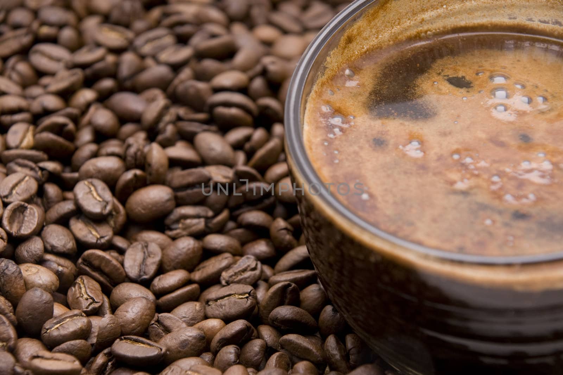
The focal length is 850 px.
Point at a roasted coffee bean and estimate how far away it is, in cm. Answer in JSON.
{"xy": [137, 351], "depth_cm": 17.5}
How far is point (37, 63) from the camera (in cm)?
25.0
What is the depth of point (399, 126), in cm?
17.1
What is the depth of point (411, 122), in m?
0.172
